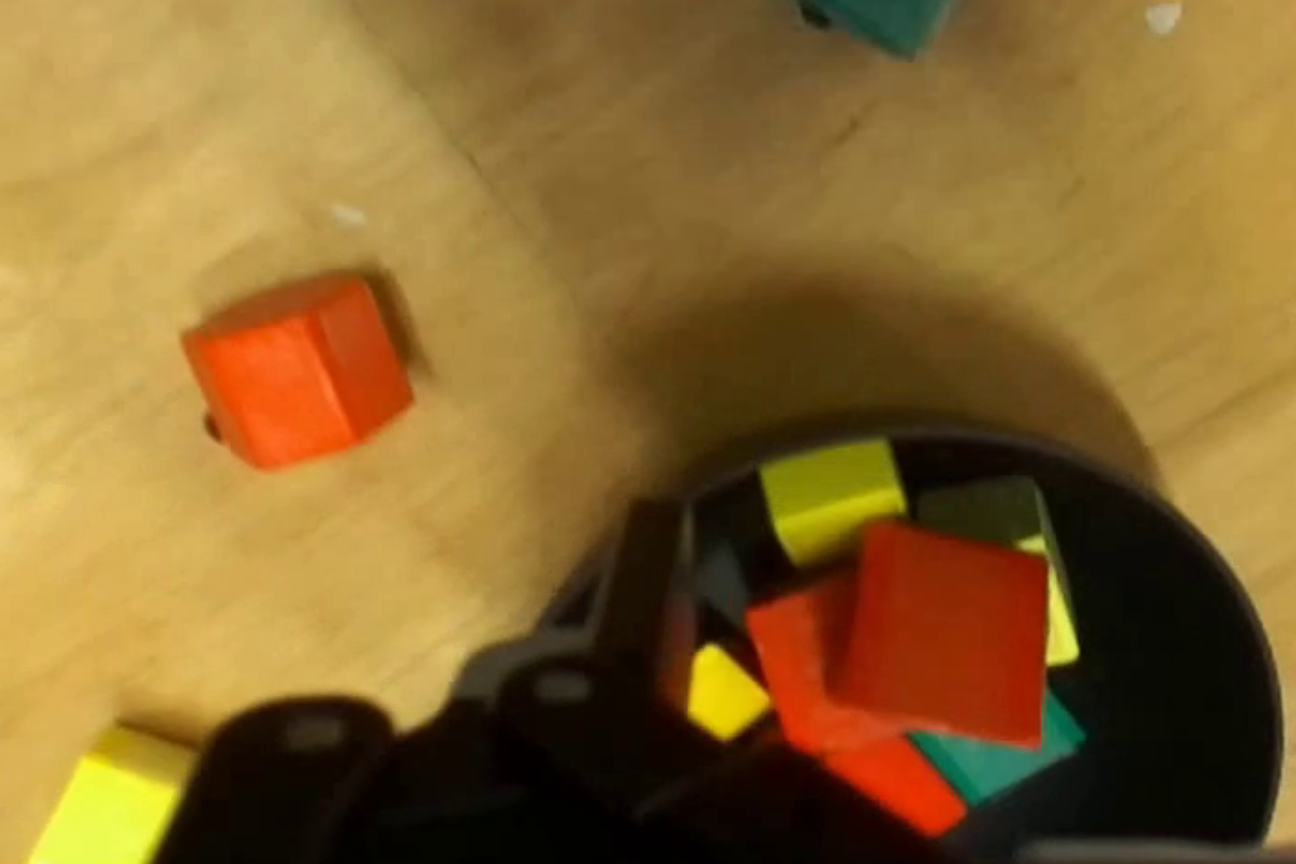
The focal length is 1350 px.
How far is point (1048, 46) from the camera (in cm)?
29.6
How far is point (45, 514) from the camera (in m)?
0.301
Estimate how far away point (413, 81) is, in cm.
28.0
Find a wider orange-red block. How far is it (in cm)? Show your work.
Location: (292, 360)
Edge pixels: (209, 407), (391, 337)
Apparent size = √((391 − 209)² + (407 − 337)²) = 195 px
Physical size ≈ 3.7 cm
Depth = focal length × physical size ÷ apparent size = 1350 × 3.7 ÷ 195 = 25.6 cm
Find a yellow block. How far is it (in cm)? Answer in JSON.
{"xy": [111, 815], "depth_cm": 29.5}
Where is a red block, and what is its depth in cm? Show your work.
Location: (939, 667)
Edge pixels: (854, 610), (1042, 656)
Apparent size = √((1042 − 854)² + (656 − 610)²) = 194 px
Physical size ≈ 4.0 cm
Depth = focal length × physical size ÷ apparent size = 1350 × 4.0 ÷ 194 = 27.8 cm
